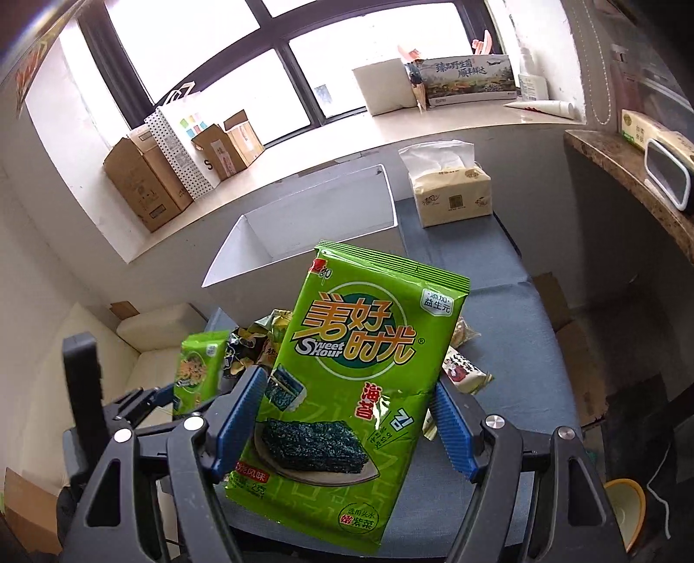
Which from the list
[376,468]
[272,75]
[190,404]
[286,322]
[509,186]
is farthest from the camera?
[272,75]

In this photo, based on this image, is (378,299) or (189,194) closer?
(378,299)

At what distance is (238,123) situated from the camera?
0.851 meters

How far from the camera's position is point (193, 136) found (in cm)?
72.1

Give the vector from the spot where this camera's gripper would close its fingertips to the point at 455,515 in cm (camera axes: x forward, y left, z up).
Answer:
(3.8, -10.3, -16.2)

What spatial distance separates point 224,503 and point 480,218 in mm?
587

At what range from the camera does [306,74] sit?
2.434 ft

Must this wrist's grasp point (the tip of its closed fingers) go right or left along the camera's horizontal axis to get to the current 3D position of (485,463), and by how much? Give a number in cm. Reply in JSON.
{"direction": "right", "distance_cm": 4.1}

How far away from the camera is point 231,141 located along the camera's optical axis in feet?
2.410

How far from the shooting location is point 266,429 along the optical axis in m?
0.100

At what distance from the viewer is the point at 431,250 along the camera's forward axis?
400mm

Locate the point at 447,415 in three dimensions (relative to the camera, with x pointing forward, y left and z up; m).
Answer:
(0.087, -0.039, -0.043)

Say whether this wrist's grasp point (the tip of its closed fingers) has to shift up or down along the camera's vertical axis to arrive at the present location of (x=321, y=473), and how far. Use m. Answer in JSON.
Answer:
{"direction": "down", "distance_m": 0.035}

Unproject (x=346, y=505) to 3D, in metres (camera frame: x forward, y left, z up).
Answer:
(0.086, -0.002, -0.085)

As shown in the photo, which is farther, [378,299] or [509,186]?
[509,186]

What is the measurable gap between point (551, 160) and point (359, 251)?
1.973 ft

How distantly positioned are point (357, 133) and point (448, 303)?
0.655m

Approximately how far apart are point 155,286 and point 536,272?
51.48 inches

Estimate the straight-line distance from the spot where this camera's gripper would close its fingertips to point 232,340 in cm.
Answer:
27.5

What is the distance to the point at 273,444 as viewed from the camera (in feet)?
0.321

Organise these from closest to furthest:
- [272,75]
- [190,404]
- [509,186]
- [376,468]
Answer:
1. [376,468]
2. [190,404]
3. [509,186]
4. [272,75]

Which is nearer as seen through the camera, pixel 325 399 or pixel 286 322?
pixel 325 399

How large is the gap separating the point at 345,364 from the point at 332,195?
405 millimetres

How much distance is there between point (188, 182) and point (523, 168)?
1029 millimetres

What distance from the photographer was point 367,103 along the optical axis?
0.671 m

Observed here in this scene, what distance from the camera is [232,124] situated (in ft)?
2.812

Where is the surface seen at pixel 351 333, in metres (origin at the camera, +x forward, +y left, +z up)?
(0.111, -0.004, -0.014)
